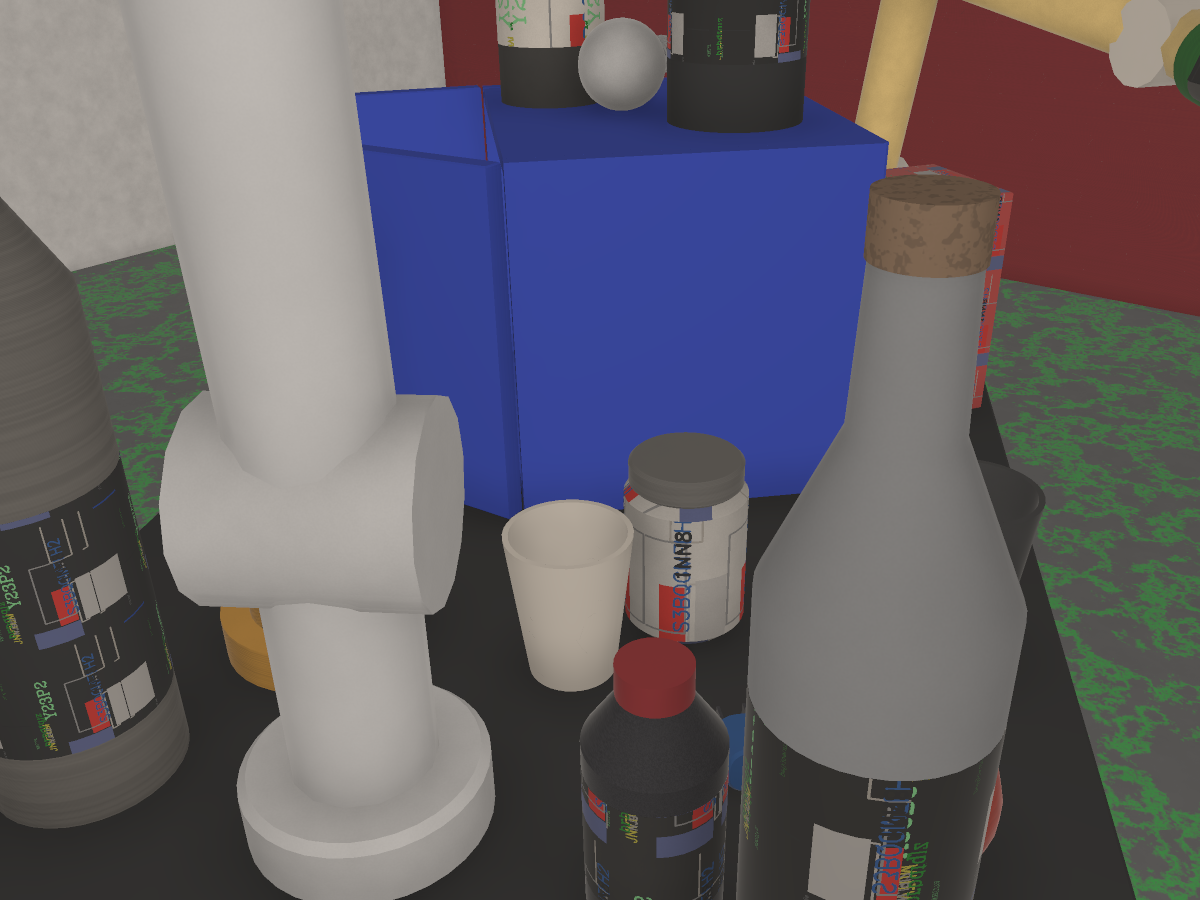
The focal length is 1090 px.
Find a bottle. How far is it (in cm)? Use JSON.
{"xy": [888, 594], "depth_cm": 27.8}
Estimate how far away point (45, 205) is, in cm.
357.3
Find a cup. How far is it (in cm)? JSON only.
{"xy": [573, 596], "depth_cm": 52.3}
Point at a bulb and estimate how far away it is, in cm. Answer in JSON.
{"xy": [622, 63], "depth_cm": 70.8}
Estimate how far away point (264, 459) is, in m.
0.371
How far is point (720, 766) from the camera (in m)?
0.397
